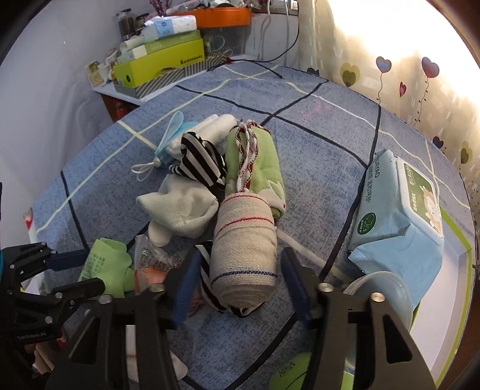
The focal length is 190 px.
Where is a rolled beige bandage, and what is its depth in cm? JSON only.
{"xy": [244, 249], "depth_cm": 10.5}
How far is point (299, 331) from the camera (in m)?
0.121
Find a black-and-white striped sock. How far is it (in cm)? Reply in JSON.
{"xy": [201, 162], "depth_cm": 14.3}
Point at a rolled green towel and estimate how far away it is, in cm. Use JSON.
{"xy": [255, 167], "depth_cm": 16.6}
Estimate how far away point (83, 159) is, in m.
0.242
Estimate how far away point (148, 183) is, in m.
0.204
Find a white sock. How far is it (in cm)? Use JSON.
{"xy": [183, 210], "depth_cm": 14.1}
